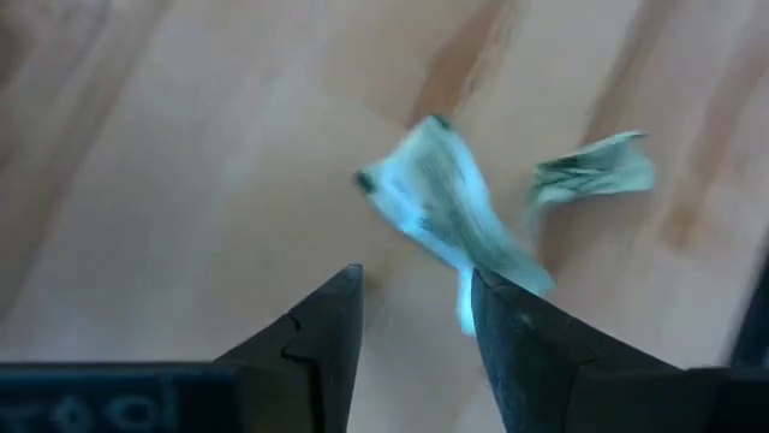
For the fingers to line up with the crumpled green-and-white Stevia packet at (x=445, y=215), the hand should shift 0.6 centimetres to the right.
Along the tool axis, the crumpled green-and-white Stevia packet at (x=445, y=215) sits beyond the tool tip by 0.8 centimetres.
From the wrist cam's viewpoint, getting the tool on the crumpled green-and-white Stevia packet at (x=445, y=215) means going up.
